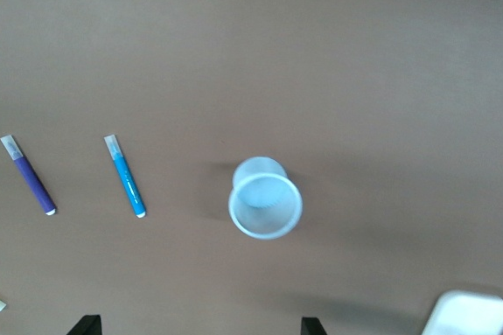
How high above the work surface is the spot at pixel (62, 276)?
0.0 inches

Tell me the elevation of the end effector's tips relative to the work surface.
14.3 inches

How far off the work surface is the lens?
19.4 inches

